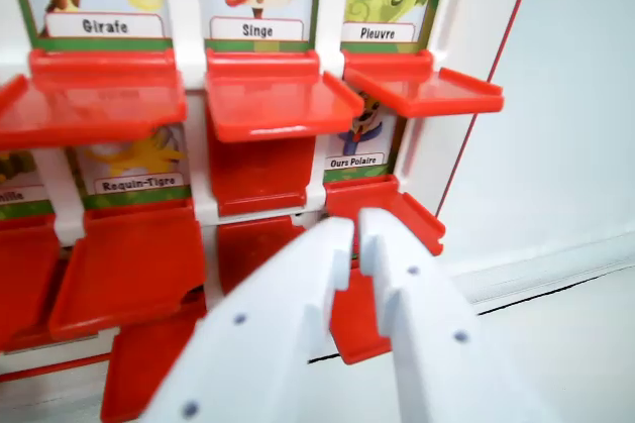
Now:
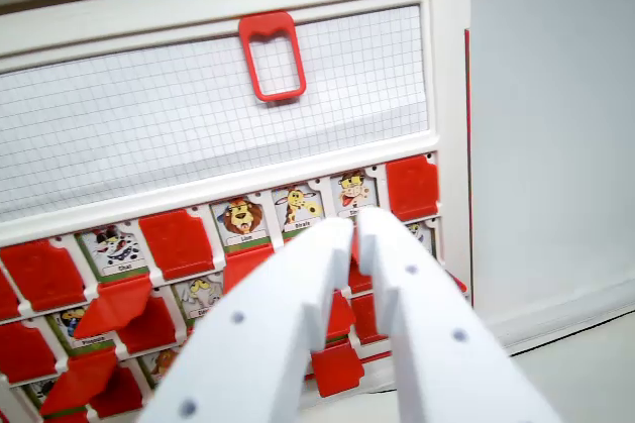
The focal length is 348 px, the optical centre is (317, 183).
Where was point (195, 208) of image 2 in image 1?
out of view
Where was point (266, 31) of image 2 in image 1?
out of view
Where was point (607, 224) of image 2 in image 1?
[614, 164]
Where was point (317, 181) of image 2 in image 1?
out of view
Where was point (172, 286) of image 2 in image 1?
out of view
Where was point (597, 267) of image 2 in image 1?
[580, 218]
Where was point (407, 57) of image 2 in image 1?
out of view
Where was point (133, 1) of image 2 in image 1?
out of view
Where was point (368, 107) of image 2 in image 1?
out of view
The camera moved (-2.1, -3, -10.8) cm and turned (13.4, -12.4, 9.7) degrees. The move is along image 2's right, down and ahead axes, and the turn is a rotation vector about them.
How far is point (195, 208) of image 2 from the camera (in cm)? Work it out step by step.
In image 1: out of view, so can't triangulate
Depth ≈ 17.2 cm
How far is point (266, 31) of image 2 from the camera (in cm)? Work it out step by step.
In image 1: out of view, so can't triangulate
Depth ≈ 14.8 cm
